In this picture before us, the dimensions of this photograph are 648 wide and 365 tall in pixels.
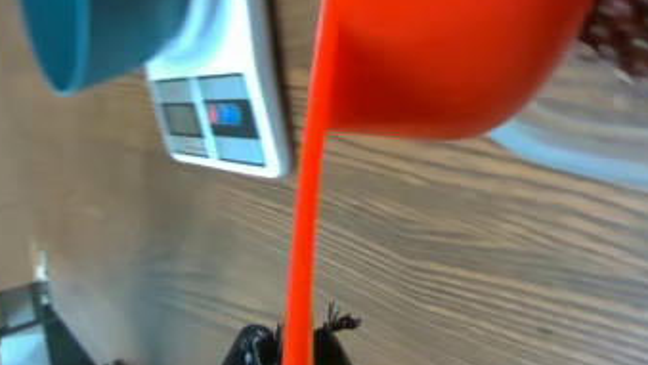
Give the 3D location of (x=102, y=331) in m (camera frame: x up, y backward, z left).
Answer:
(-0.197, -0.831, 0.295)

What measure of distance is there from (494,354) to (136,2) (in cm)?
23.1

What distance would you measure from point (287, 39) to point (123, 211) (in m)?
0.381

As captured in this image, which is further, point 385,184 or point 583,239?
point 385,184

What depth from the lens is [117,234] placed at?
681 mm

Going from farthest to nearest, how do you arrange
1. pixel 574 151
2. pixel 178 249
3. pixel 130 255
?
pixel 130 255 > pixel 178 249 > pixel 574 151

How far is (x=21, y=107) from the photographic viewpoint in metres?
0.988

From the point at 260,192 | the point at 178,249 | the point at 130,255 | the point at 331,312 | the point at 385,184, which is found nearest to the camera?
the point at 385,184

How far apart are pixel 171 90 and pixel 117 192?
261 millimetres

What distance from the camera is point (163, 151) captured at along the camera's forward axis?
20.43 inches

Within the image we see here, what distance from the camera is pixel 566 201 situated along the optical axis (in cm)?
21.9

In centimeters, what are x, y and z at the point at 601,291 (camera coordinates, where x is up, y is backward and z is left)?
(-3.7, -21.7, -9.4)

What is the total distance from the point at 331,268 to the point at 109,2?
181 mm

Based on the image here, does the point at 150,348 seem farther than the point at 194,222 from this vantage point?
Yes

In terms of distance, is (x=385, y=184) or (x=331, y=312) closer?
(x=385, y=184)

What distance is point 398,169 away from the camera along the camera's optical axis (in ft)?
0.937

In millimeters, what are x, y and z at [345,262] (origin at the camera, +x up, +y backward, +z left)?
(-42, -337, -11)

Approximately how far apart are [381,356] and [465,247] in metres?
0.096

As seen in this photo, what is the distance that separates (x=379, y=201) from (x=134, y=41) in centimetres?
15.1

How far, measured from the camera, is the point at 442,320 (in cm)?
28.5

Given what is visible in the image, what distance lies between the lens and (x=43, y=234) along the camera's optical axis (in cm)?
105.9

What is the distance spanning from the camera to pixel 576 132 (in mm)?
210

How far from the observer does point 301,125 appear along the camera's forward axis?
0.341 meters
